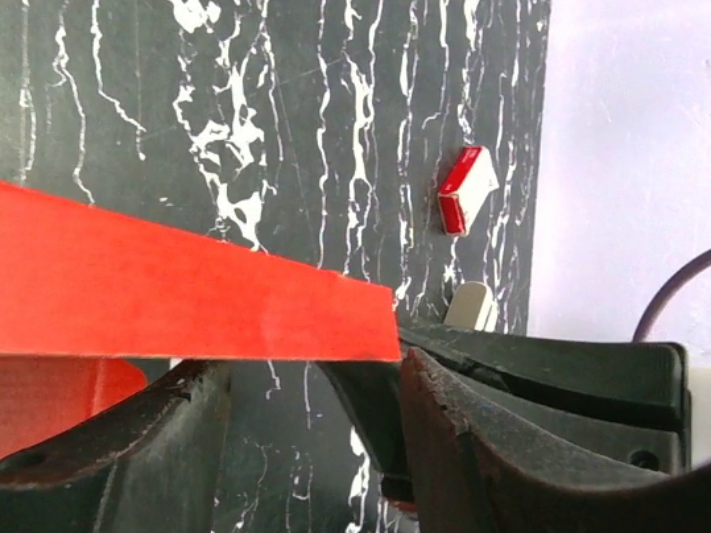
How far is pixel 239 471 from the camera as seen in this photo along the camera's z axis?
0.844ft

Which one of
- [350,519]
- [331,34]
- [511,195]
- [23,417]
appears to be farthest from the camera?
[511,195]

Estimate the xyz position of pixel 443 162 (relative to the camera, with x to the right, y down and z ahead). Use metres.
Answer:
(0.065, -0.077, 0.435)

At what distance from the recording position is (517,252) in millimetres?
623

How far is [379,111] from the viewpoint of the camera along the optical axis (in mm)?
347

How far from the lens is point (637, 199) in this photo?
652 mm

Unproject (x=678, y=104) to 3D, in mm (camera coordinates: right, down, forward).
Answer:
(344, -172, 634)

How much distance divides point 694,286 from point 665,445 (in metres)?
0.532

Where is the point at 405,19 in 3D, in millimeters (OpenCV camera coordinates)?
(31, -156, 369)

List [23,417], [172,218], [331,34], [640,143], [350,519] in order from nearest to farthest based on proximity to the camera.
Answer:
[23,417] → [172,218] → [331,34] → [350,519] → [640,143]

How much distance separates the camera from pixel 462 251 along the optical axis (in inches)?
18.96

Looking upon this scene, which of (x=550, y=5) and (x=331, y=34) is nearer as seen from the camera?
(x=331, y=34)

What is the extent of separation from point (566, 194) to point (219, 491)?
57.0 cm

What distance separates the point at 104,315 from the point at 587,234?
0.666 meters

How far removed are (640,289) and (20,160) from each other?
2.107 feet

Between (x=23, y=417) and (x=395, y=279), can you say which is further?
(x=395, y=279)

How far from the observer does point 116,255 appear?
92 mm

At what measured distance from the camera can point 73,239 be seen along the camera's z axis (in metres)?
0.086

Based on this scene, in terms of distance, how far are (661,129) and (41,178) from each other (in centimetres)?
64.7

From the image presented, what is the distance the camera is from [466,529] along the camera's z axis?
0.258 feet

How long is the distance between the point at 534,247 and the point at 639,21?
0.269 m

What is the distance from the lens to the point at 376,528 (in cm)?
38.2
